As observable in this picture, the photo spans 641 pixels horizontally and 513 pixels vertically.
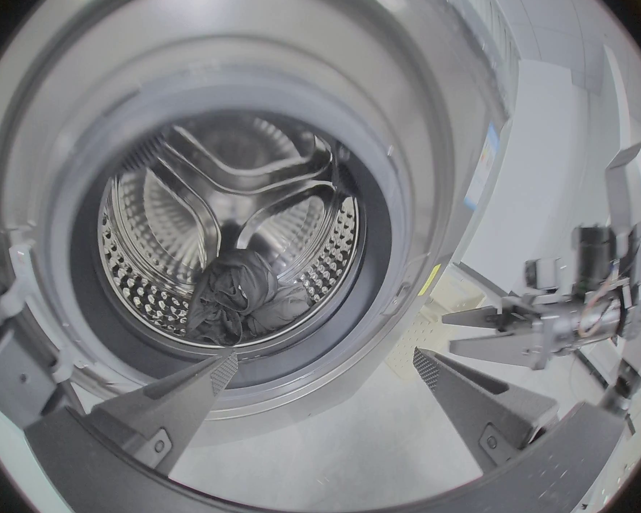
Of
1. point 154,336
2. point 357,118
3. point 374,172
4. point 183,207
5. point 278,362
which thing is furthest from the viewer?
point 183,207

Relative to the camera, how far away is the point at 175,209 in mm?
302

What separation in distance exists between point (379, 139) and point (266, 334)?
30.5cm

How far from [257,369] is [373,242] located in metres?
0.23

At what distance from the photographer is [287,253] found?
0.47 metres

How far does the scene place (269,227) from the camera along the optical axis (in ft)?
1.36

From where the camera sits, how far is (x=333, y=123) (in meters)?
0.09

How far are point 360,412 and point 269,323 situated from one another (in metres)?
0.45

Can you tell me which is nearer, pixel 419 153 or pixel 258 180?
pixel 419 153

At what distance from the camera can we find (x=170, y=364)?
16.7 cm

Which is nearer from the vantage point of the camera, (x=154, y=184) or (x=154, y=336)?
(x=154, y=336)

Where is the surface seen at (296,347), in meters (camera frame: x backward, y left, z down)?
(-0.270, 0.037, 0.140)

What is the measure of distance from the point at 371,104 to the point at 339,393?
0.50 meters

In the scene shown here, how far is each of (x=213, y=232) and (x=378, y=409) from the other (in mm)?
685

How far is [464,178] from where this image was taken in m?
0.17

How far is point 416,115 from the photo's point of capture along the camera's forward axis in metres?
0.11

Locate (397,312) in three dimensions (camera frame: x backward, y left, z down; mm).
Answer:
(-269, -117, 86)

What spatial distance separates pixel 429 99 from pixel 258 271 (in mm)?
327

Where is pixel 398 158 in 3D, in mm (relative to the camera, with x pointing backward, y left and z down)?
(-128, -60, -75)

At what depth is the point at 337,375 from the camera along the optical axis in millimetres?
297

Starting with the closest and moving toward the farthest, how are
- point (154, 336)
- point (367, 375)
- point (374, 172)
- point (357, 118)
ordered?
point (357, 118), point (374, 172), point (154, 336), point (367, 375)

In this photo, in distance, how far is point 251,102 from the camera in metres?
0.07

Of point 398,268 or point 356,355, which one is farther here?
point 356,355
